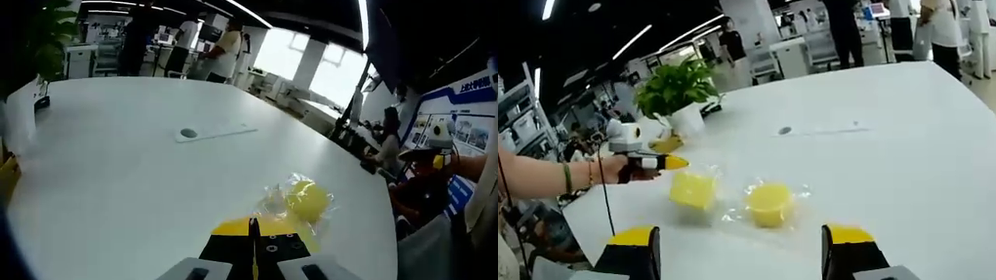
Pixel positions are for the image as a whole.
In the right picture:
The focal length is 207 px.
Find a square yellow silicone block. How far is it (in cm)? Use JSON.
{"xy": [693, 190], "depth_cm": 40.7}
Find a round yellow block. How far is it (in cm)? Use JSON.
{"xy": [768, 203], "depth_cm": 33.1}
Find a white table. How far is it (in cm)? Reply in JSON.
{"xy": [896, 161], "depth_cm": 32.4}
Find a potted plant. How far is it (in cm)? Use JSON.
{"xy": [676, 88], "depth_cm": 76.9}
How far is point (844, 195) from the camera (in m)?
0.322
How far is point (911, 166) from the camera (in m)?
0.292
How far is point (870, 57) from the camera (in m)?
2.383
